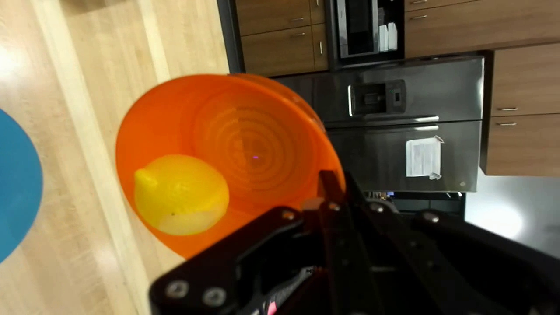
Q1. Give me the depth of the point at (473, 64).
A1. 2.17 meters

Q2. Which has the larger depth value, the point at (515, 84) or the point at (215, 81)?
A2. the point at (515, 84)

Q3. Give the range difference of the point at (463, 47) relative to the point at (445, 285).
A3. 2.29 meters

